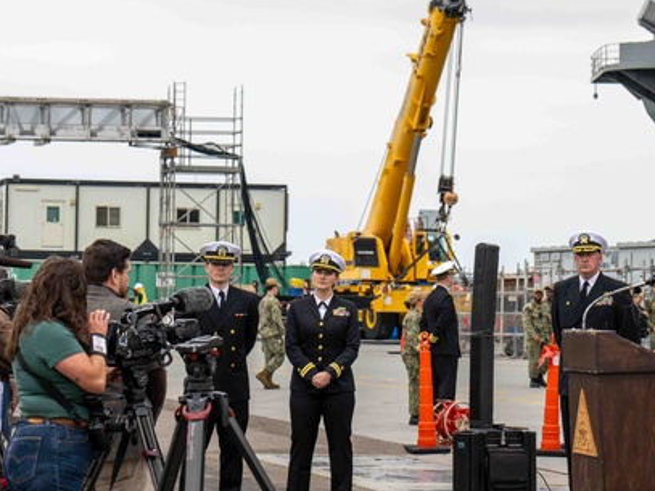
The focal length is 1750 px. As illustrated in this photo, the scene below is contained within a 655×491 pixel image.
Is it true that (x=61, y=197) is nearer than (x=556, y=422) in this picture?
No

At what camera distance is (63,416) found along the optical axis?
22.4ft

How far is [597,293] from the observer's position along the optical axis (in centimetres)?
1137

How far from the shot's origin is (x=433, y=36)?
41.2 metres

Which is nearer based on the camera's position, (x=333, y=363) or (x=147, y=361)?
(x=147, y=361)

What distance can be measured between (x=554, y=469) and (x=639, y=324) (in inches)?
177

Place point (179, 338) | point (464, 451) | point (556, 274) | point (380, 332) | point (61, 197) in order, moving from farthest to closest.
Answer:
point (61, 197), point (380, 332), point (556, 274), point (464, 451), point (179, 338)

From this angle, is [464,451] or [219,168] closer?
[464,451]

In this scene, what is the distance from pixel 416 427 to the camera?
21.5m

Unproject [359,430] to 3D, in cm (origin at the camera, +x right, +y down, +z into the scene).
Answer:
(39, 221, 2104)

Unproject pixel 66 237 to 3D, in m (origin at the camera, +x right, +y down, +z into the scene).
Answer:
(-8.43, -0.27, 58.06)

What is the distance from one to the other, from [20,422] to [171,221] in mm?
47958

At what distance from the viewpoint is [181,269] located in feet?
172

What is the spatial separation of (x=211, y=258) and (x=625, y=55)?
141 feet

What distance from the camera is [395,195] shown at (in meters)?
45.1

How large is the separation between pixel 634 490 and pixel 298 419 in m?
3.26

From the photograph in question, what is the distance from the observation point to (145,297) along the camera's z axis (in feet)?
164

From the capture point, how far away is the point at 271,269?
53564mm

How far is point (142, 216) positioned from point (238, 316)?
46745mm

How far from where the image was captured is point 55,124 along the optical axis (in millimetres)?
52911

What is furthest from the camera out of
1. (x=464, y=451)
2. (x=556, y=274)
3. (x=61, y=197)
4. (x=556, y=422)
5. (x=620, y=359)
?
(x=61, y=197)

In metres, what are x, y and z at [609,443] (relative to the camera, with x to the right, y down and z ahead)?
(1.52, 1.07, 9.38)

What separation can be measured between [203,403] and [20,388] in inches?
39.2
